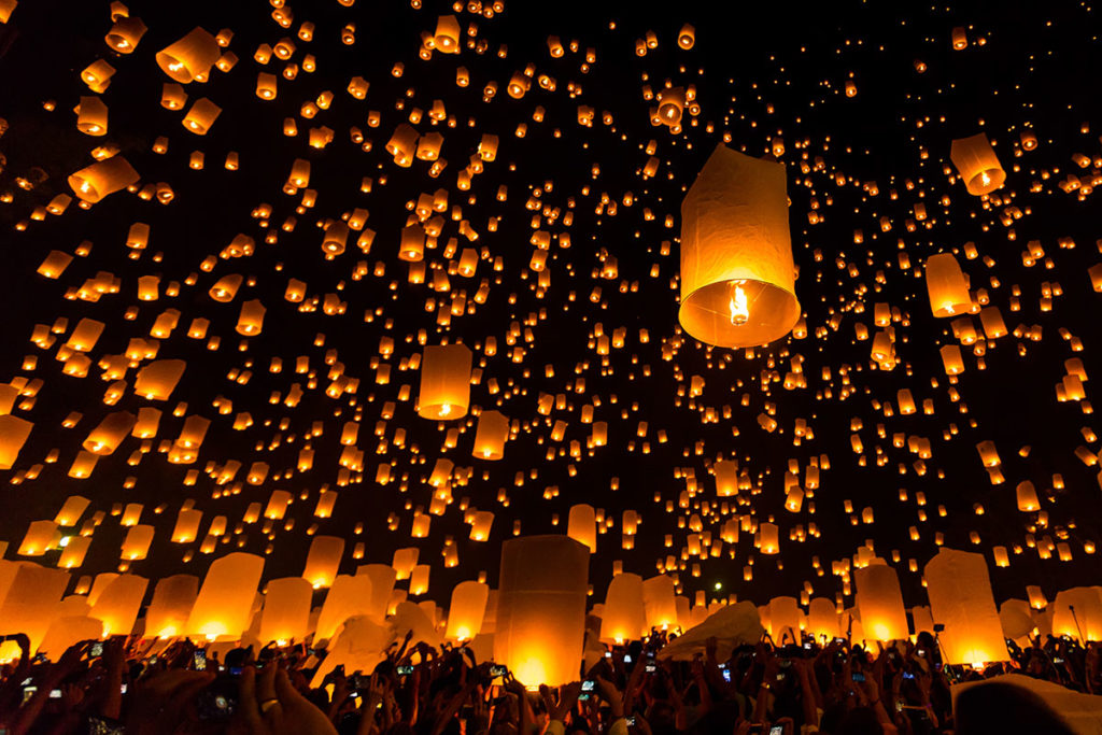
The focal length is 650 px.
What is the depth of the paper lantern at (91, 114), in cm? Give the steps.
Endpoints: (92, 96), (92, 136)
Real span ≈ 35.7 cm
Span in the image = 136 - 96 = 40 px
Distance = focal length · real span / span in the image = 650 · 35.7 / 40 = 580.1 cm
